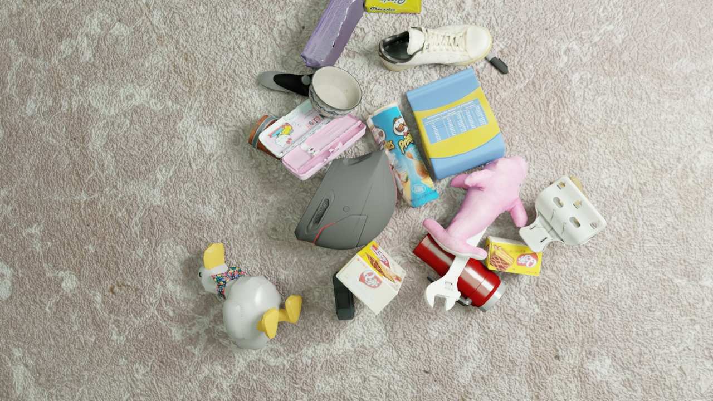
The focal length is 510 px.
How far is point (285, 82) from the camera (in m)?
1.139
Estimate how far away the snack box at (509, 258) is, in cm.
108.6
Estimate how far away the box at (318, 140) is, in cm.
112.6
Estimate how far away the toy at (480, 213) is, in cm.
105.1
